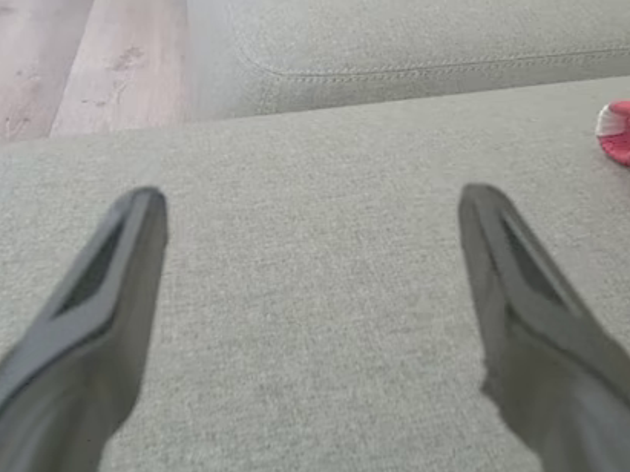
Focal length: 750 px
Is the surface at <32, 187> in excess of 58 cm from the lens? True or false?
False.
